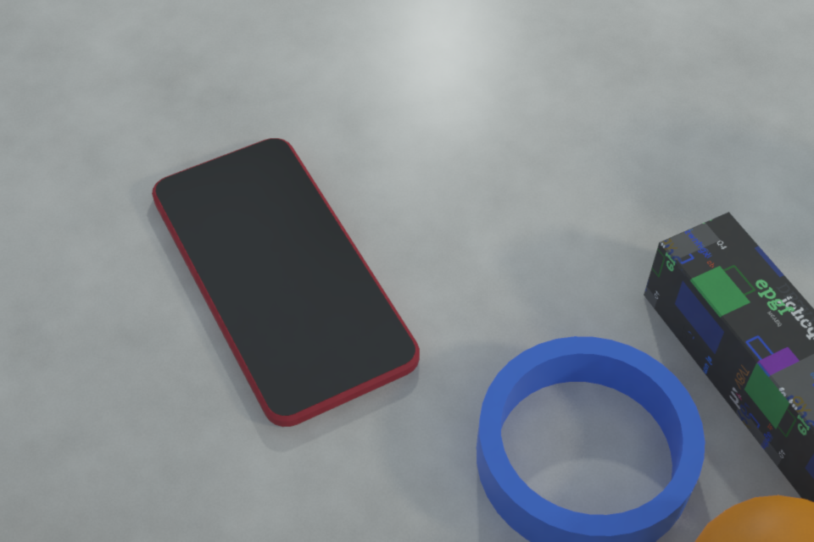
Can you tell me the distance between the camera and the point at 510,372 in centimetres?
50.9

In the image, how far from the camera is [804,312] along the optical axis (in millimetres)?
505

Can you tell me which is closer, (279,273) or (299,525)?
(299,525)

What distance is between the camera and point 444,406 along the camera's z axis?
526 mm

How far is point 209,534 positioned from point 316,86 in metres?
0.263

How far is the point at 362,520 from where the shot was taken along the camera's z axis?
1.619ft

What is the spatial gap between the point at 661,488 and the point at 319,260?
0.623 feet

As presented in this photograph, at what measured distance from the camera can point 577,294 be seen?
563 mm

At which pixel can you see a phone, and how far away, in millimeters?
(284,281), 556 millimeters

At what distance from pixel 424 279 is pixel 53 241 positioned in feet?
0.602

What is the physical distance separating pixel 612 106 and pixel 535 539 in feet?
0.845

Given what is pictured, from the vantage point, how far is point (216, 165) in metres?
0.598

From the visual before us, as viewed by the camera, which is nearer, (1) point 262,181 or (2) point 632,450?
(2) point 632,450

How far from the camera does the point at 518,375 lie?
1.666ft

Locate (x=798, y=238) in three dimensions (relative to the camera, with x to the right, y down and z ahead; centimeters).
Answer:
(19.4, -1.6, 58.3)

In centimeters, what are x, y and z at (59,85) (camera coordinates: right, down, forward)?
(-19.0, -10.2, 64.3)

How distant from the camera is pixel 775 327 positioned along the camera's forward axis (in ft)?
1.642

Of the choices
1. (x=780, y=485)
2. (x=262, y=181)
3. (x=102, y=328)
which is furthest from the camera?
(x=262, y=181)
